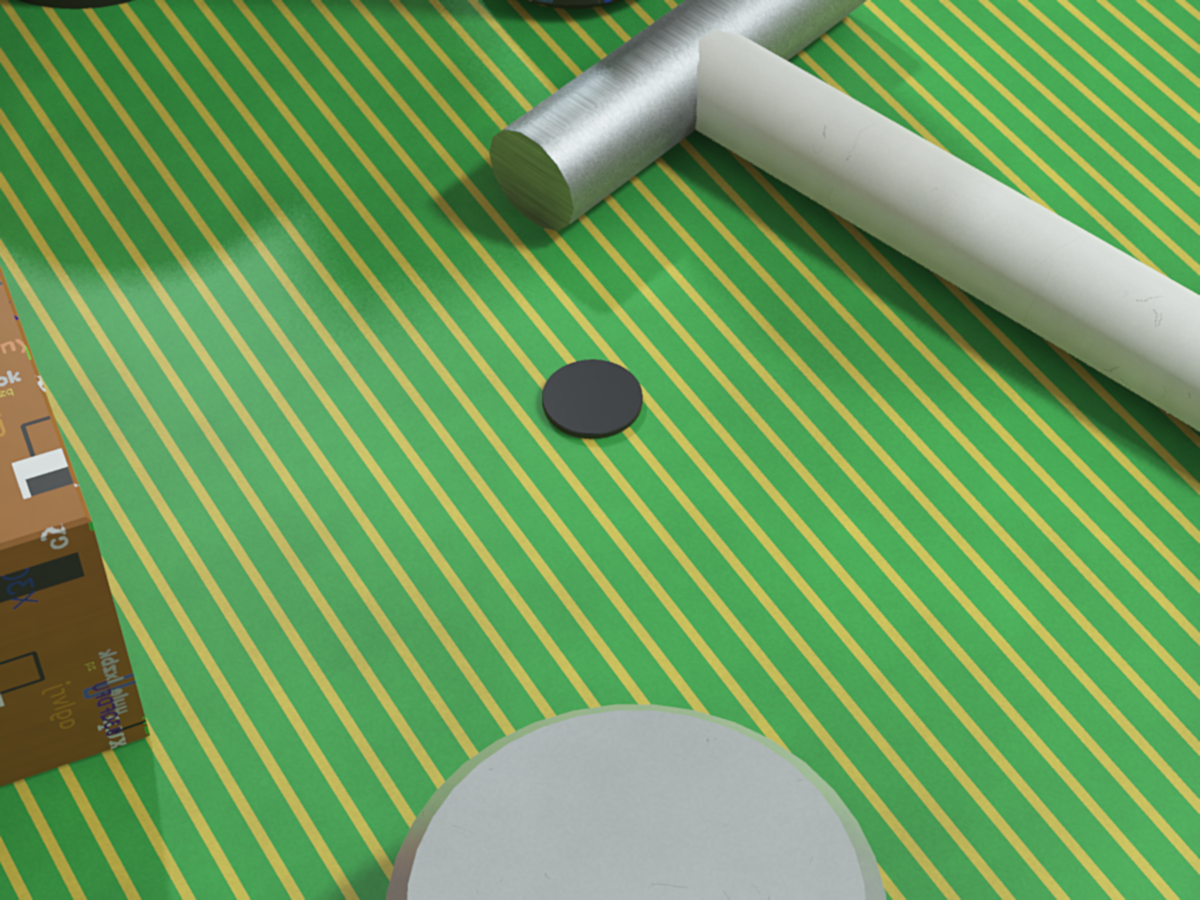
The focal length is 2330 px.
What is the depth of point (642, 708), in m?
0.42
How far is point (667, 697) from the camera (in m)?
0.46
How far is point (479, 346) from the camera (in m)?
0.52
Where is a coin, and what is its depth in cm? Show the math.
Location: (592, 399)
Opposite edges: (542, 399), (642, 399)
Span in pixels = 642 - 542 = 100 px
Actual span ≈ 2.2 cm
Distance = focal length × actual span / span in pixels = 2330 × 2.2 / 100 = 51.3 cm
